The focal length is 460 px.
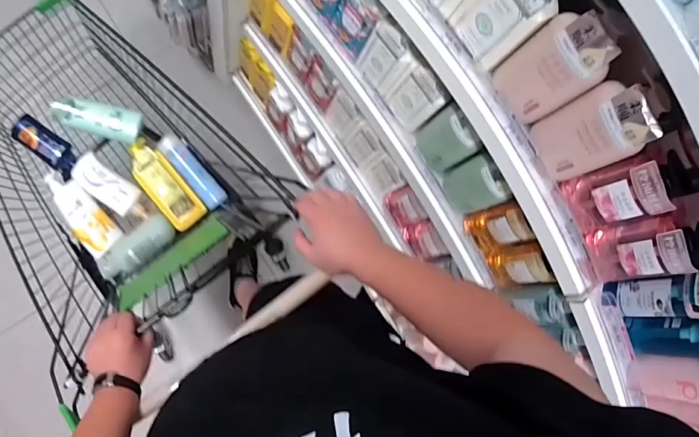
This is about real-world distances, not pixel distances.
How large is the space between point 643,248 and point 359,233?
0.39 metres

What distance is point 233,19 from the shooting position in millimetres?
1161

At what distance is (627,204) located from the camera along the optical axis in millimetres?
481

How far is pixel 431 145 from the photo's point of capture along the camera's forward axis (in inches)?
32.63

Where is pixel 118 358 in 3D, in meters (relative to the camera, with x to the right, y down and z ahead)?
(-0.318, 0.204, 0.566)

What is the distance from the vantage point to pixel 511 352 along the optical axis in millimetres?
421

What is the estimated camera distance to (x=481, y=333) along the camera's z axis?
0.48 m

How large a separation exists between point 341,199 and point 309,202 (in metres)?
0.05

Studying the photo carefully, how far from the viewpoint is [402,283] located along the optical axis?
0.57m

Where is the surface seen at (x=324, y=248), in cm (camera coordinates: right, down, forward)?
(-3.4, 4.1, 62.4)

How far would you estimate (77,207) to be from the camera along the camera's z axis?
0.95 m

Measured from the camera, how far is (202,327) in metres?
1.39

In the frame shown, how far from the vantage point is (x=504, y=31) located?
0.50 meters

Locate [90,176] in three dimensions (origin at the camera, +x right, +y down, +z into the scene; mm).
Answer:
(-626, -104, 984)
